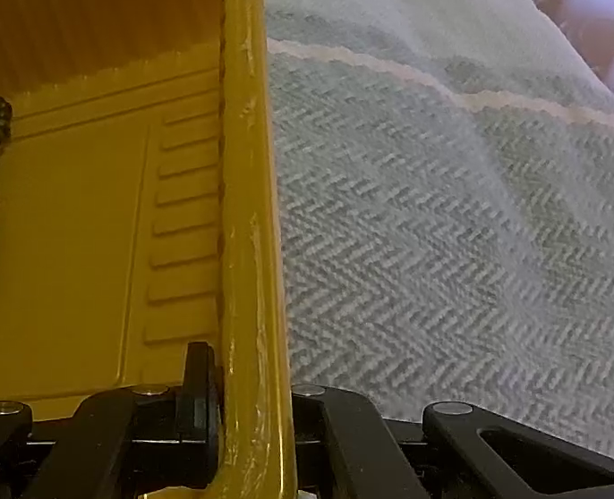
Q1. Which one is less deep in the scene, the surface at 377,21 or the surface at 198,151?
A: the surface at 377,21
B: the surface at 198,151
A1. B: the surface at 198,151

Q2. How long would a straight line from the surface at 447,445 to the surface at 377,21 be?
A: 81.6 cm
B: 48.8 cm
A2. B: 48.8 cm

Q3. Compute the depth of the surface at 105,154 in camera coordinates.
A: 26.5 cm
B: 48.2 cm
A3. A: 26.5 cm

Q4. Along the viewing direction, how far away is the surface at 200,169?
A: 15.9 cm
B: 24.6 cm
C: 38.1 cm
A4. B: 24.6 cm

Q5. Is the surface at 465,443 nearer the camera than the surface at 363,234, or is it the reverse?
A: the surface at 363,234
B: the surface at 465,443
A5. B: the surface at 465,443

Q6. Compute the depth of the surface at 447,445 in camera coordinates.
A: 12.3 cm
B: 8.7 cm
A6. B: 8.7 cm

